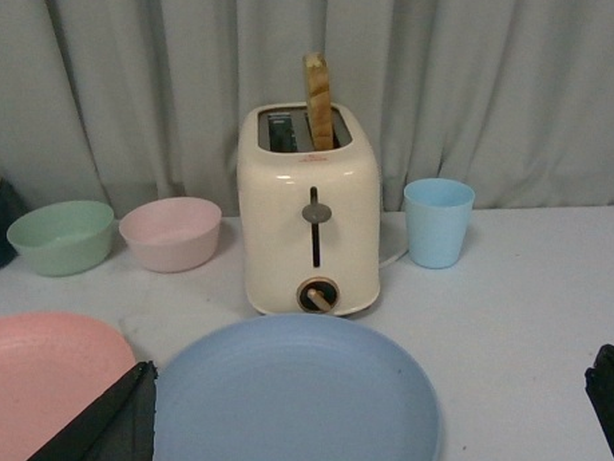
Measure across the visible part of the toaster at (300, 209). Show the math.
Real size ≈ 12.6 cm
Opposite edges: (240, 209), (379, 209)
Size in pixels = 379 - 240 = 139 px
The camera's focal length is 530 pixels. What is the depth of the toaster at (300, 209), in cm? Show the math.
Distance = focal length × real size / size in pixels = 530 × 12.6 / 139 = 48.0 cm
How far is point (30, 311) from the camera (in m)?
0.568
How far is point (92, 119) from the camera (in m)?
0.649
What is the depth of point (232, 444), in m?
0.405
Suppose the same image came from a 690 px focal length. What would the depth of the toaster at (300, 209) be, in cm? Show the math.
Distance = focal length × real size / size in pixels = 690 × 12.6 / 139 = 62.5 cm
